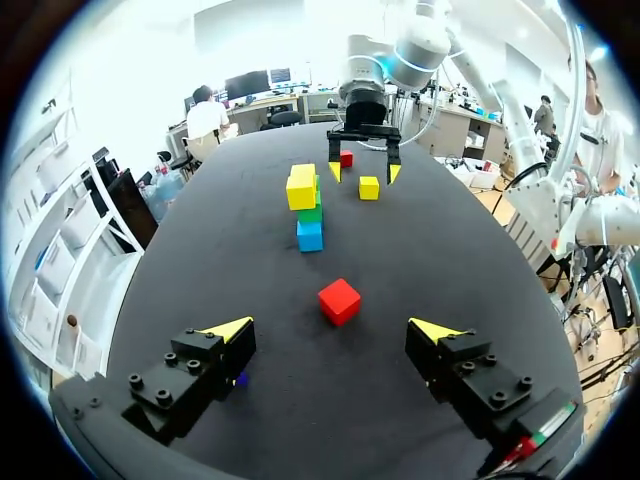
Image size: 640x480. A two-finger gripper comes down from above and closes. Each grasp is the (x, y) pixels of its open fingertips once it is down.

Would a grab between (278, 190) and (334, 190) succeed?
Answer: Yes

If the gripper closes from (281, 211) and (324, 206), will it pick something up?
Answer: Yes

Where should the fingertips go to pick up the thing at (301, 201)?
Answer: [[284, 197], [324, 194]]

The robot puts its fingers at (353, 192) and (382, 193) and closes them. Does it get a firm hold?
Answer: Yes

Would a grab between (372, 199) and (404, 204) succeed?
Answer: No

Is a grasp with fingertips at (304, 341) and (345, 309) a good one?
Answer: No

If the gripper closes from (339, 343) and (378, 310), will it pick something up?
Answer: No

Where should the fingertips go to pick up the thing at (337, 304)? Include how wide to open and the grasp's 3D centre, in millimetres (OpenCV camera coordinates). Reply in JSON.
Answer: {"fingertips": [[305, 298], [375, 314]], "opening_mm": 76, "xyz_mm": [10, 64, 212]}

